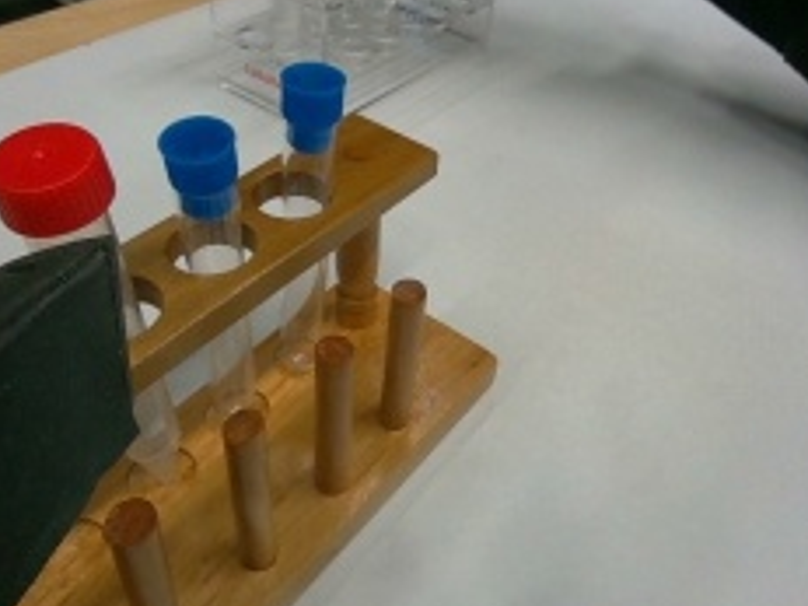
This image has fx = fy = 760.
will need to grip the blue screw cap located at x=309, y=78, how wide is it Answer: Around 1.5 cm
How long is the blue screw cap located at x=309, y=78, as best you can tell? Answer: Around 2.2 cm
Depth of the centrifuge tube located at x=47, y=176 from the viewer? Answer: Around 13.5 cm
